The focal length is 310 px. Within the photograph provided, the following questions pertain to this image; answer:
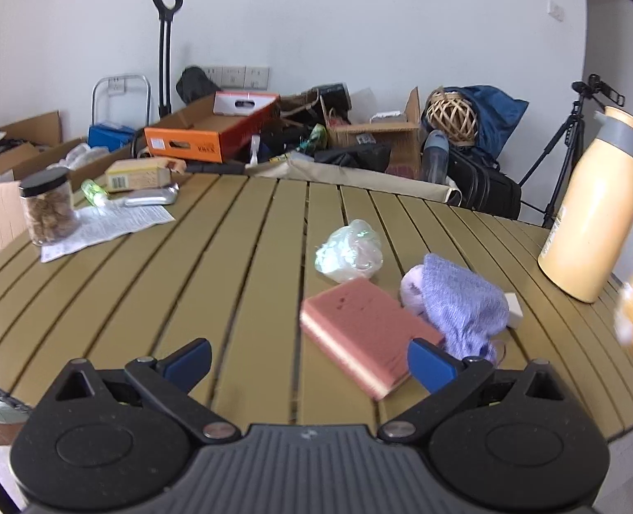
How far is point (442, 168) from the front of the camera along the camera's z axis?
28.36 inches

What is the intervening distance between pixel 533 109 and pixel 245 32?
47.25 inches

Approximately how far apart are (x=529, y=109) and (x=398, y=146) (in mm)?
834

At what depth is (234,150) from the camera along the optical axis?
65.6 centimetres

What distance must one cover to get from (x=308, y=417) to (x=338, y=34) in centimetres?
113.7

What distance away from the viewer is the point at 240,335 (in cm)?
25.0

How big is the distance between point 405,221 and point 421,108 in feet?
2.447

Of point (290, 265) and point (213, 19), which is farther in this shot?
point (213, 19)

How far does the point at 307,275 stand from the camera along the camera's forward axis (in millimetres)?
336

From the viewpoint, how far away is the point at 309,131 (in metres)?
0.738

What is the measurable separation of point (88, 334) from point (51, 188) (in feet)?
0.789

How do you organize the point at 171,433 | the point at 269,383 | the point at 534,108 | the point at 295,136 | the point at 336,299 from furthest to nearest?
the point at 534,108 > the point at 295,136 > the point at 336,299 > the point at 269,383 > the point at 171,433

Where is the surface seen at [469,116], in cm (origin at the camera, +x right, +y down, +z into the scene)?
(52.5, -48.2, 88.0)

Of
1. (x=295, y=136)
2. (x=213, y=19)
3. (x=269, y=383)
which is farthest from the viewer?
(x=213, y=19)

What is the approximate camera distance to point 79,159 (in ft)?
2.254

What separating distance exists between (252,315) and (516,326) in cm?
29.0

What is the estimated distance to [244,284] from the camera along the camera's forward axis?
0.312 m

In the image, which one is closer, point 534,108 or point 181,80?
point 181,80

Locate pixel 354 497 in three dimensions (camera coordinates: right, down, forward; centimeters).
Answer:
(0.7, 4.1, 4.0)

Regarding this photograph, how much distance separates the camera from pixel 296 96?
36.42 inches

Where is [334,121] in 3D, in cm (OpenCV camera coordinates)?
(5.3, -39.8, 84.2)

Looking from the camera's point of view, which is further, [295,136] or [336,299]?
[295,136]

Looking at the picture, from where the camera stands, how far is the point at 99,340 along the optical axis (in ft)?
0.701
